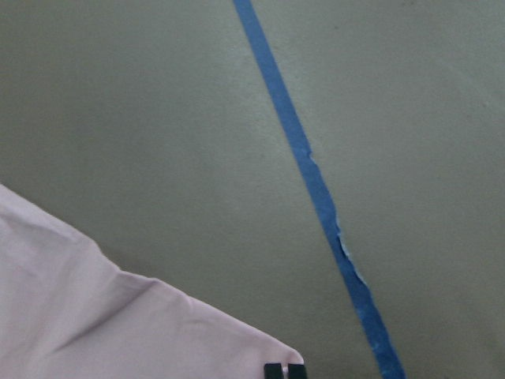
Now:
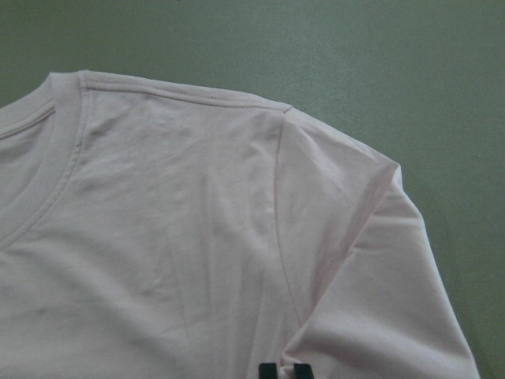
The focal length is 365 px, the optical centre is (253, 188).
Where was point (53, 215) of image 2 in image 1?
out of view
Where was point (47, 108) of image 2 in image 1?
out of view
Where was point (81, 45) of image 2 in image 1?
out of view
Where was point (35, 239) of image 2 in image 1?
out of view
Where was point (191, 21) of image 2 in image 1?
out of view
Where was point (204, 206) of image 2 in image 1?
out of view
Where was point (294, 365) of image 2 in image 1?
out of view
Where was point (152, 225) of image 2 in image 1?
out of view
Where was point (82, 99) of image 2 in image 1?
out of view
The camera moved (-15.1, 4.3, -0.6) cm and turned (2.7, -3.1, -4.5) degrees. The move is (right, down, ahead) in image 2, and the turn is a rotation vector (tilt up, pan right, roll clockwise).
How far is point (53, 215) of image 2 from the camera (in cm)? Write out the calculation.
Same point in image 1: out of view, so can't triangulate
Estimated depth ≈ 20.7 cm
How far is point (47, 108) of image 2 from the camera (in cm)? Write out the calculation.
Same point in image 1: out of view, so can't triangulate
Estimated depth ≈ 23.2 cm
